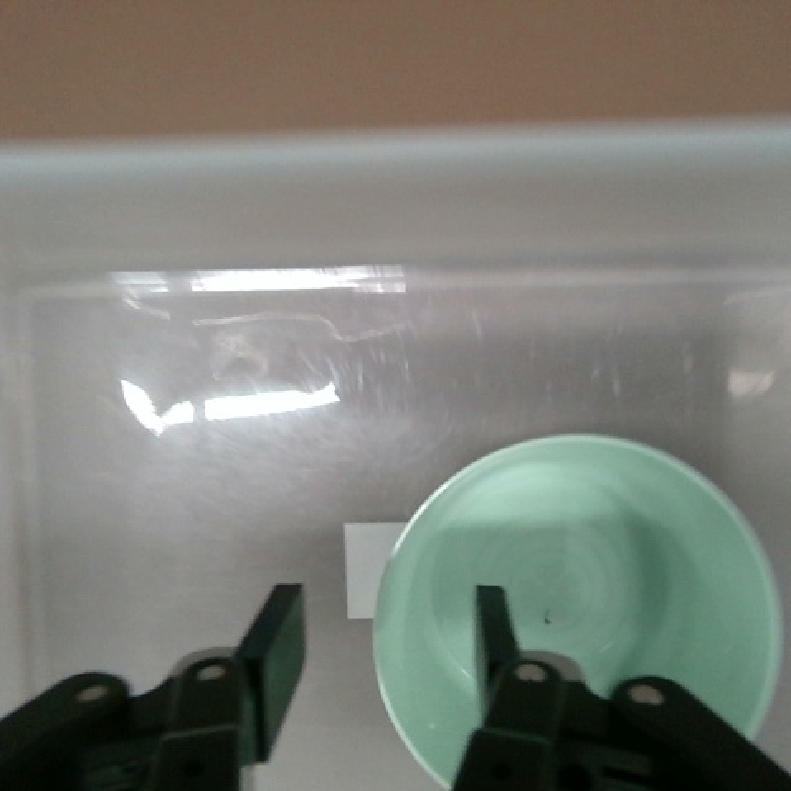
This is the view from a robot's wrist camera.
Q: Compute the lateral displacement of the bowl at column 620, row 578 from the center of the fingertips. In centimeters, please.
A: Right: 8.1 cm.
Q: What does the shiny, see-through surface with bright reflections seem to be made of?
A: Clear plastic
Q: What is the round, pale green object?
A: A bowl
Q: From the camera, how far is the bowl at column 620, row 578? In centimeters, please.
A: Around 23.3 cm.
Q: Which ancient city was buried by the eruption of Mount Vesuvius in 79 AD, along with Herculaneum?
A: Pompeii
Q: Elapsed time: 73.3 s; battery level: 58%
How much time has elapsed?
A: 73.3 s
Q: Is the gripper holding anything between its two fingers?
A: No, the gripper's fingers are open with nothing held between them.
